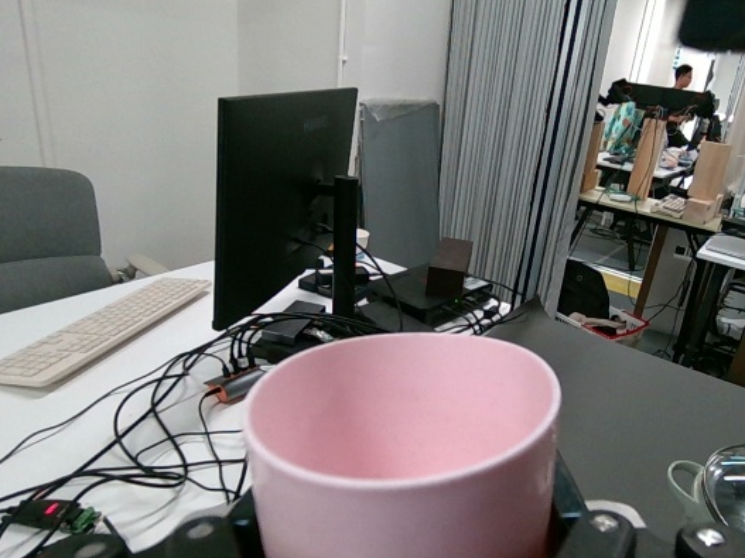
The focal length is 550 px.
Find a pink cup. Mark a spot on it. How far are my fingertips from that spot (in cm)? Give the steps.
Where the fingertips would meet: at (421, 492), depth ≈ 16.4 cm
Pink cup: at (402, 448), depth ≈ 15.2 cm
Forward = object depth − fingertip depth = 15.2 − 16.4 = -1.2 cm
Right of the fingertips ≈ -0.5 cm
Down from the fingertips ≈ -1.7 cm
Straight-line distance = √(forward² + right² + down²) = √((-1.2)² + (-0.5)² + (-1.7)²) = 2.1 cm
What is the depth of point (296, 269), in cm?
96.3
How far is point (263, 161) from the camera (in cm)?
77.1
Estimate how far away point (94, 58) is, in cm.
197.8
